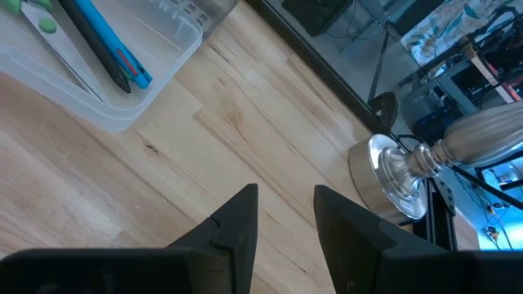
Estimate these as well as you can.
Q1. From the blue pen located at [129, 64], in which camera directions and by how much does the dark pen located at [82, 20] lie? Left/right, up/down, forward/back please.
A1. Left 3.7 cm, up 3.5 cm and back 0.1 cm

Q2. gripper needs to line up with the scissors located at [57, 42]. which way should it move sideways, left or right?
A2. Left

